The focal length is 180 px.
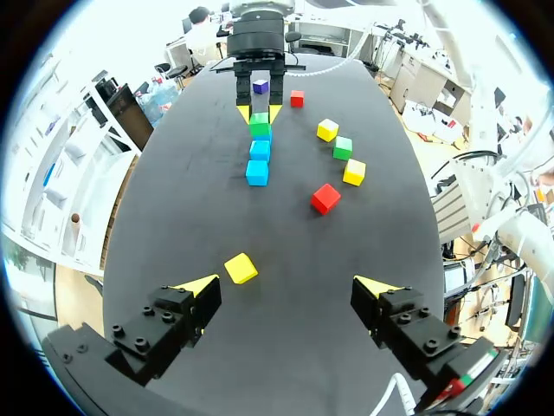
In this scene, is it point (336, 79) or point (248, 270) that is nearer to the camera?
point (248, 270)

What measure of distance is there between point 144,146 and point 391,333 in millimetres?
2109

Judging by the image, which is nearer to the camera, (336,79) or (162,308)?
(162,308)

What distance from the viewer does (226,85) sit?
450 mm

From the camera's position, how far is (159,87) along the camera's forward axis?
1263mm

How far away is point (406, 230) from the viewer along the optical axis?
10.36 inches

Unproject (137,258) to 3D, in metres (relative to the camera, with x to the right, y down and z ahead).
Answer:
(-0.276, 0.087, 0.248)

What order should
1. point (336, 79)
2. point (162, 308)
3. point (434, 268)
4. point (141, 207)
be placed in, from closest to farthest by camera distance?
point (162, 308) < point (434, 268) < point (141, 207) < point (336, 79)

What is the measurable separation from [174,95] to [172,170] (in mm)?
1941

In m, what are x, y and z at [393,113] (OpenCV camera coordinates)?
(0.305, -0.280, 0.394)

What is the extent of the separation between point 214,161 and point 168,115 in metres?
0.29

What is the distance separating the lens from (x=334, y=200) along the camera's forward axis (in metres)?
0.26

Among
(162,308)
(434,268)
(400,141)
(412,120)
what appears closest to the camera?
(162,308)

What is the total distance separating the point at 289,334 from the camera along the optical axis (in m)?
0.21

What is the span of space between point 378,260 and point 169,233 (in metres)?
0.35

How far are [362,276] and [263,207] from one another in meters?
0.18

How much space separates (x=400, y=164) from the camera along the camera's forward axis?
319mm

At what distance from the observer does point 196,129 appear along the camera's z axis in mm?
366

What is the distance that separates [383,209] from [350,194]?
0.07 metres

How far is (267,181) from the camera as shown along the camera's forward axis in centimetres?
30.2

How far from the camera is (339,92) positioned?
1.384ft

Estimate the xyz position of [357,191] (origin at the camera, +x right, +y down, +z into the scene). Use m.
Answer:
(0.124, -0.034, 0.294)

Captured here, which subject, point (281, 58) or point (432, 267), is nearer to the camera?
point (281, 58)
